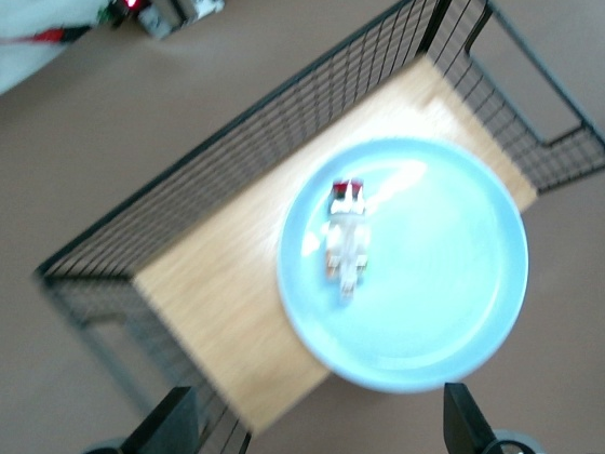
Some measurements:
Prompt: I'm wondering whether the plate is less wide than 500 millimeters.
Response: yes

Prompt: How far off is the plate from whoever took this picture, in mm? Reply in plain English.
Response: Estimated at 316 millimeters.

